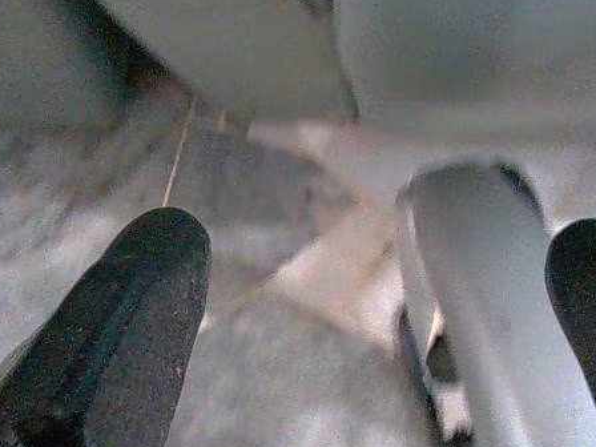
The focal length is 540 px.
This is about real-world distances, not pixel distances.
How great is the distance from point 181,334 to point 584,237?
7.2 cm

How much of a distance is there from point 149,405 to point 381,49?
11.37 inches

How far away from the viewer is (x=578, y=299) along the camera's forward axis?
8.9 cm

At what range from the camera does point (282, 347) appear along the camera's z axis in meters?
0.628

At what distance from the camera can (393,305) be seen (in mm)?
623

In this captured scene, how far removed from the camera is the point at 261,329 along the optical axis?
63.7 centimetres

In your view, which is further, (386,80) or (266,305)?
(266,305)

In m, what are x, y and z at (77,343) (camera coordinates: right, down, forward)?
(-0.025, 0.014, 0.065)

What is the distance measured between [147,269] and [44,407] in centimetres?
2.5

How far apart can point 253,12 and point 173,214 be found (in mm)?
314

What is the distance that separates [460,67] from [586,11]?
75 mm

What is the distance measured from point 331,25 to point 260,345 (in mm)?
384

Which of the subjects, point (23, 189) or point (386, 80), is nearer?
point (386, 80)

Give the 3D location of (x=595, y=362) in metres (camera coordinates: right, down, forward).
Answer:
(0.049, 0.023, 0.083)

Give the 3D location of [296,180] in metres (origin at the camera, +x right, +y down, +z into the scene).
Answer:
(0.000, -0.055, 0.673)

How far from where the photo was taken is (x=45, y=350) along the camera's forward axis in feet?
0.212

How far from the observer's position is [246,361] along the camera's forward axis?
630 mm

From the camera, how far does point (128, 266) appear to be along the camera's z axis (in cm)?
7.9

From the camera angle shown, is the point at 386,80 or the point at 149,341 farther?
the point at 386,80

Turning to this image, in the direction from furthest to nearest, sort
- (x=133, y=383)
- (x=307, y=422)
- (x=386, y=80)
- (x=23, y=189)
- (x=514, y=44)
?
(x=23, y=189), (x=307, y=422), (x=386, y=80), (x=514, y=44), (x=133, y=383)

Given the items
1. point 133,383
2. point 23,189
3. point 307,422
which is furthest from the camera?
point 23,189

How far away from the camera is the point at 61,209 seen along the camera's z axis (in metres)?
0.713

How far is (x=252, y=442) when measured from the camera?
60.8 cm
